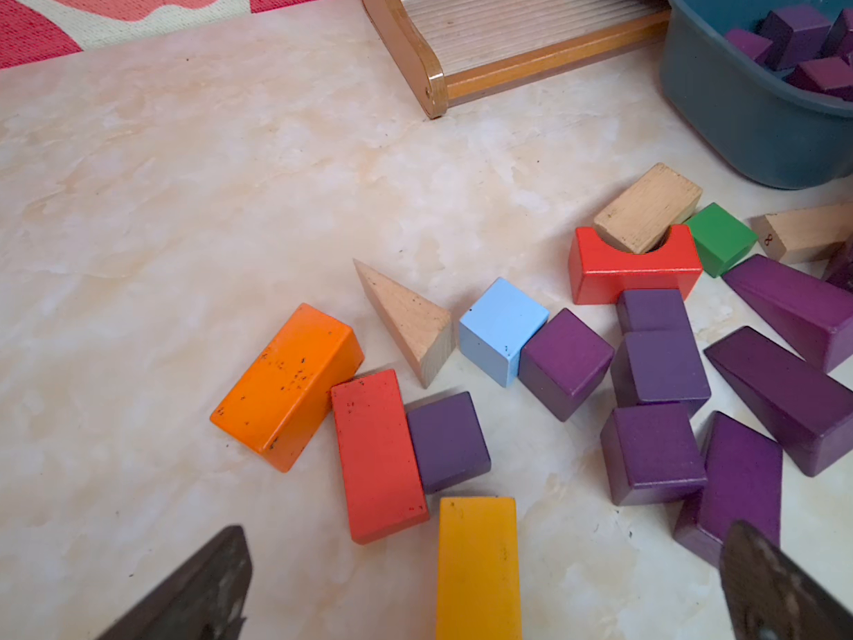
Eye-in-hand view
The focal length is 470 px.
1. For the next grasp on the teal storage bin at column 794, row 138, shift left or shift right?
The teal storage bin at column 794, row 138? right.
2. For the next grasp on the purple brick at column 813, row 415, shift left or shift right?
The purple brick at column 813, row 415? right.
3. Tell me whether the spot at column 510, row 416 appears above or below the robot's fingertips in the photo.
In the photo, the spot at column 510, row 416 is above the robot's fingertips.
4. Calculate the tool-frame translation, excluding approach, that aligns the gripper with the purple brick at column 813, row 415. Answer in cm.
The sideways and vertical offset from the gripper's axis to the purple brick at column 813, row 415 is 13.7 cm to the right and 4.4 cm down.
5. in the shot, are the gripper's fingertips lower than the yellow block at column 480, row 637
No.
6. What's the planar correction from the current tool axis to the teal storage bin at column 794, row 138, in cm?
Move 17.0 cm to the right and 3.8 cm up.
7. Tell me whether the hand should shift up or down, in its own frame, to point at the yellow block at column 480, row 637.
To aim directly at the yellow block at column 480, row 637, the end effector must shift, in its own frame, down.
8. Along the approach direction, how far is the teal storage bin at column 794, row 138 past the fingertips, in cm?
Roughly 19.4 cm ahead of the tips.
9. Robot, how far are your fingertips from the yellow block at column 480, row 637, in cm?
The gap is 8.5 cm.
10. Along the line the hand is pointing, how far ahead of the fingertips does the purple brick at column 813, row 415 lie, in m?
Estimated 0.084 m.
